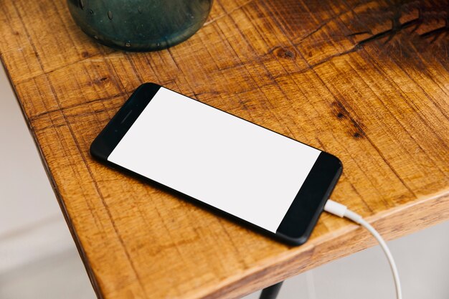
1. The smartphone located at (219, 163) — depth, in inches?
18.5 inches
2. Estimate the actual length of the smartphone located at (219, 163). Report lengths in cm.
13.2 centimeters
